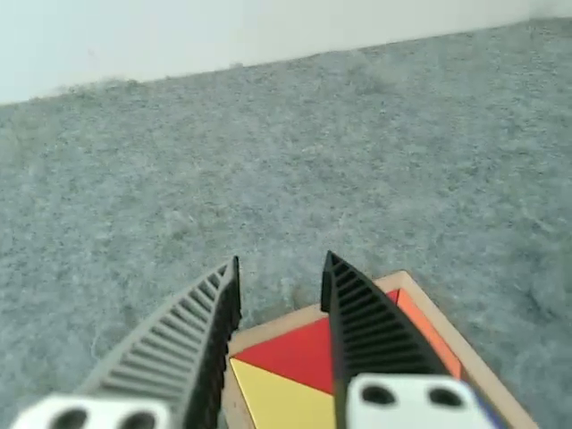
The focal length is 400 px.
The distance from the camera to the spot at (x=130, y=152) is 32.4 cm.
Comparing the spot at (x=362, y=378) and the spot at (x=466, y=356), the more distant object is the spot at (x=466, y=356).
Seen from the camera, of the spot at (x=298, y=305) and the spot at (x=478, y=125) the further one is the spot at (x=478, y=125).
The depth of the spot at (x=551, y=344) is 21.3 cm.
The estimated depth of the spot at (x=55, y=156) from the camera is 31.6 cm.
